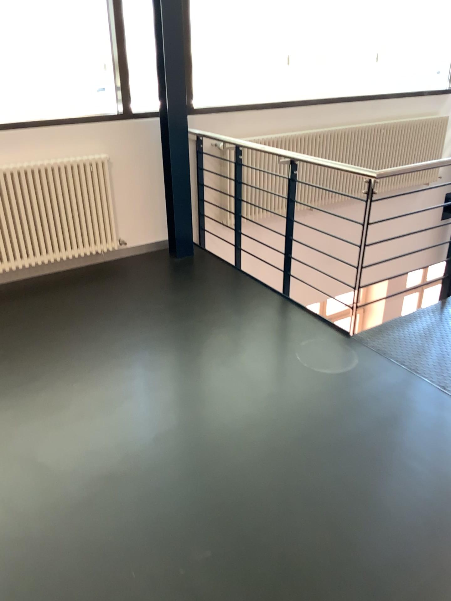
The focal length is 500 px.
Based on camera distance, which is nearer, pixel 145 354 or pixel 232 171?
pixel 145 354

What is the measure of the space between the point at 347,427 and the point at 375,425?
14 centimetres

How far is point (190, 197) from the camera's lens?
4.38 metres

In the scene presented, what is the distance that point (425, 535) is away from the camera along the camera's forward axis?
69.8 inches

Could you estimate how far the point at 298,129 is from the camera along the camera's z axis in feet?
15.4

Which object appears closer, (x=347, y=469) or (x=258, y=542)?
(x=258, y=542)

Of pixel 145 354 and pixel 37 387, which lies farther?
pixel 145 354

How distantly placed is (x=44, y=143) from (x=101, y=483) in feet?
8.26

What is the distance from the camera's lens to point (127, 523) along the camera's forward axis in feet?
5.97

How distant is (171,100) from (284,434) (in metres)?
2.69

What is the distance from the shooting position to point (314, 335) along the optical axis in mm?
3045

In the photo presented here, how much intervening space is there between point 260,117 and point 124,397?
10.3 ft

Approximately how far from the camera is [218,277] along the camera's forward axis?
3818mm

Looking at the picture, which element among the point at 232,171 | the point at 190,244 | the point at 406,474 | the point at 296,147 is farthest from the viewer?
the point at 296,147

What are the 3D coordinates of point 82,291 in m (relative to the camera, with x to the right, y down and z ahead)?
(-1.02, -0.02, 3.56)

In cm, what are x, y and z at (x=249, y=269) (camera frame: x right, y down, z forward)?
(20, -19, 399)

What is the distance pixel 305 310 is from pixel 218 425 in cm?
131

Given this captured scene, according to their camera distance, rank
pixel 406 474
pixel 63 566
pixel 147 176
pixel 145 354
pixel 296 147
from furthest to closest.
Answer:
pixel 296 147, pixel 147 176, pixel 145 354, pixel 406 474, pixel 63 566

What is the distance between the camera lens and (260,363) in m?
2.75

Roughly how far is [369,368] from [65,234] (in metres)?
2.43

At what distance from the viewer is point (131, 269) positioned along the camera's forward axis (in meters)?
3.91

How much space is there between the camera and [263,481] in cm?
199

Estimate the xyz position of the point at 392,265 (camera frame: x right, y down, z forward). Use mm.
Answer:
(1091, -186, 3240)
